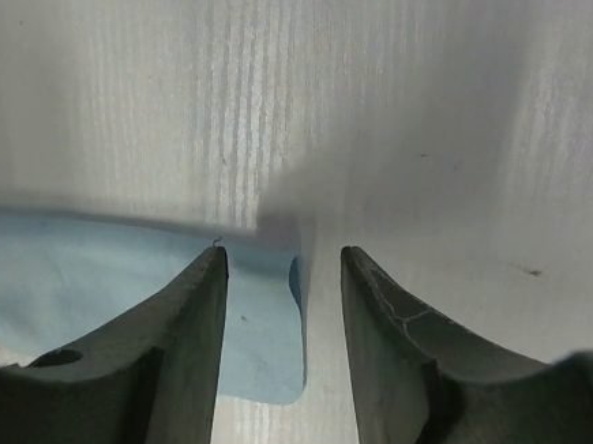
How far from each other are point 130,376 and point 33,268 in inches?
6.17

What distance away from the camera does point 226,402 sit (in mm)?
199

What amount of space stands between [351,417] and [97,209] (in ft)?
0.367

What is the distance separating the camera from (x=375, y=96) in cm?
14.0

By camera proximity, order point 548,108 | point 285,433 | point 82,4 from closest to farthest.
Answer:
1. point 548,108
2. point 82,4
3. point 285,433

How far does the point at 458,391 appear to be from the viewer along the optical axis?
0.049 m

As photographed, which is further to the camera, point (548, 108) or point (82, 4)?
point (82, 4)

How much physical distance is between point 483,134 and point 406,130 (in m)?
0.019

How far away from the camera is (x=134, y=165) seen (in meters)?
0.169

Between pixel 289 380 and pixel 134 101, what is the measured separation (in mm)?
106

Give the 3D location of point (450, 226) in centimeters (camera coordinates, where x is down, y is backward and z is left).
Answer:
(0.1, -14.8, -4.3)

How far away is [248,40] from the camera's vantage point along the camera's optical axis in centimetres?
14.3

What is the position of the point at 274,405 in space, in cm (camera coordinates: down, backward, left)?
(6.5, -19.3, 0.8)

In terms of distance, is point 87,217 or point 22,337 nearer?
point 87,217

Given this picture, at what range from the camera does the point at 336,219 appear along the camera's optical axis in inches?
6.18

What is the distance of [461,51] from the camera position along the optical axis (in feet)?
0.425

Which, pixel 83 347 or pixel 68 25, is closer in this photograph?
pixel 83 347

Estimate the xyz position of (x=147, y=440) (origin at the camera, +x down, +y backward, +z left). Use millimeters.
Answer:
(27, -66, 18)

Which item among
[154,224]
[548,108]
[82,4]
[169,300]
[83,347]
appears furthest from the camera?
[154,224]

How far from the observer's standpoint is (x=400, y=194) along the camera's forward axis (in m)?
0.149

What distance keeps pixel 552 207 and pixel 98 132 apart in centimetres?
13.5

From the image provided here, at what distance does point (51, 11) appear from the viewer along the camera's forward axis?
6.10 inches

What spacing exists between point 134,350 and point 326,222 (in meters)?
0.088
